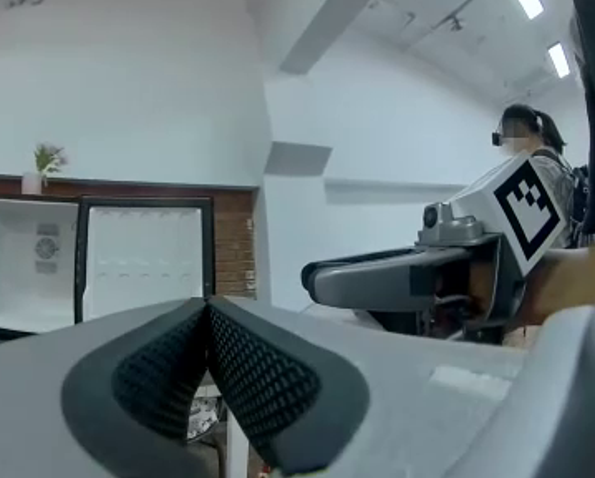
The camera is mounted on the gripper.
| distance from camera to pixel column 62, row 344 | 5.6 centimetres. |
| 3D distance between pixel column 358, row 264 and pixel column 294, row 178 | 138.8 centimetres. |
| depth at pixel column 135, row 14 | 101.1 centimetres. |
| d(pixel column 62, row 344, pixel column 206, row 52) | 184.7 centimetres. |
